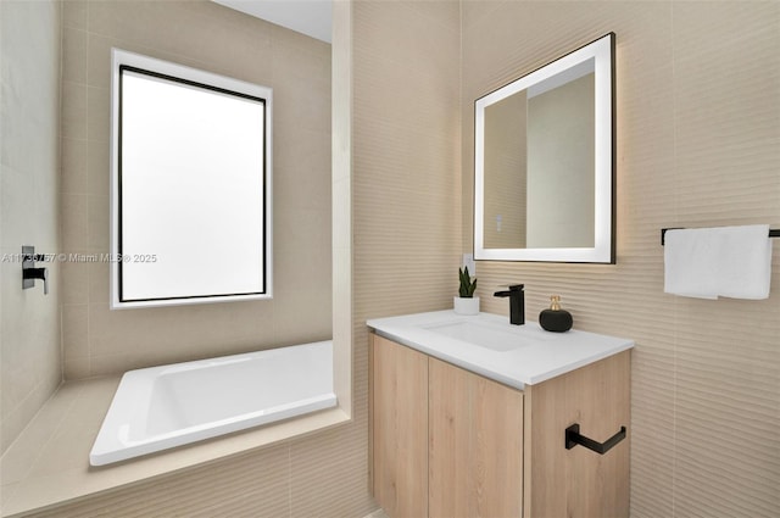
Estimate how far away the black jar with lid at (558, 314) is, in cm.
125.5
